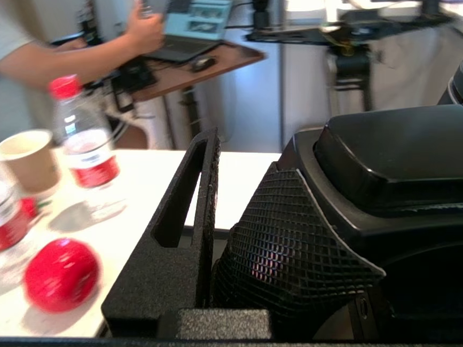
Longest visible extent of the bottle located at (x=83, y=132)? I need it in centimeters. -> 21.4cm
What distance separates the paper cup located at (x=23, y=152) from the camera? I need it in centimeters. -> 54.7cm
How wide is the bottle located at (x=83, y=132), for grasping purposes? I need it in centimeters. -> 6.4cm
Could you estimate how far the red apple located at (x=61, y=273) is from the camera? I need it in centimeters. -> 37.2cm
